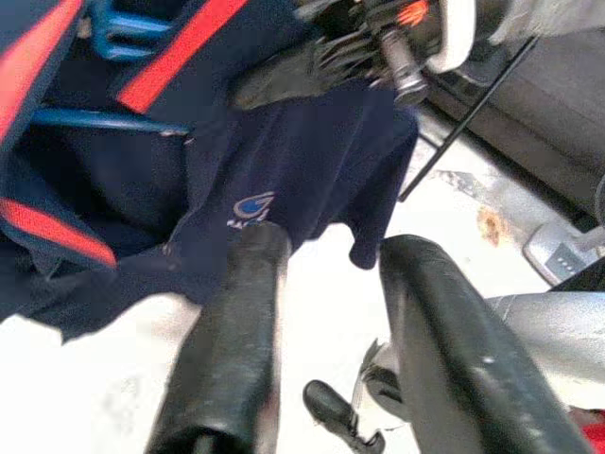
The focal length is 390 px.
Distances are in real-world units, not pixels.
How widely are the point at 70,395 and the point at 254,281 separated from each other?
77.9cm

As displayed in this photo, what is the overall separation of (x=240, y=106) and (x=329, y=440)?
0.735 m

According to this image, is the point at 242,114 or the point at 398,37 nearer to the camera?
the point at 398,37

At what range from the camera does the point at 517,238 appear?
4.222 feet

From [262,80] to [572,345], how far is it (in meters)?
0.293

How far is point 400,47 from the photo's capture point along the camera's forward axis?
0.178 metres

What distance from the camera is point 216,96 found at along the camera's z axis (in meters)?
0.217

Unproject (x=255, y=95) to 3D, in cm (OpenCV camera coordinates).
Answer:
(-2.8, -7.2, 21.0)

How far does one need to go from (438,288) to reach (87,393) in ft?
2.591

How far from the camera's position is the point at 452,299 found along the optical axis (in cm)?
6.6

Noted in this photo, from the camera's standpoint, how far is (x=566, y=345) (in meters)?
0.291

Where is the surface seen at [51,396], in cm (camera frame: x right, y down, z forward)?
(-44.2, 29.5, 65.7)

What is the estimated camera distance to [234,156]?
27.8cm

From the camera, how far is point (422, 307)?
0.068 m

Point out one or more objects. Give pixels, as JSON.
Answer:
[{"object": "navy shirt", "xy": [312, 161]}]

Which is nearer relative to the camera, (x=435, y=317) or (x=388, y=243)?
(x=435, y=317)

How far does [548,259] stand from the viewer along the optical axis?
4.118ft

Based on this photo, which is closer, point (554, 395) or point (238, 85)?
point (554, 395)
